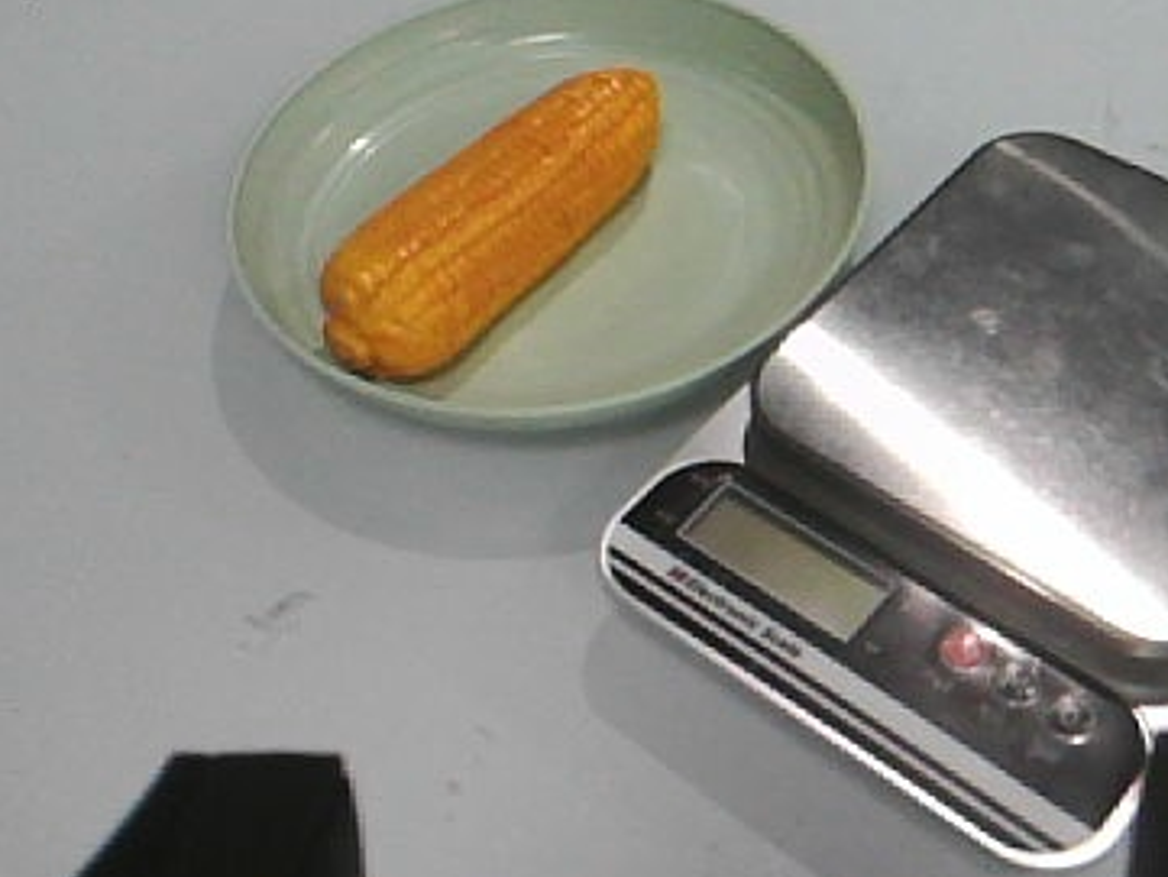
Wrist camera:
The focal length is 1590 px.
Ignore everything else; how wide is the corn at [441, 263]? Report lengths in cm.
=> 4.2 centimetres or so.
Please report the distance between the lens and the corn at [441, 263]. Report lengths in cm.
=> 44.5 centimetres or so.
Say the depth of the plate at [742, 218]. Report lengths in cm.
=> Estimated at 50.0 centimetres.
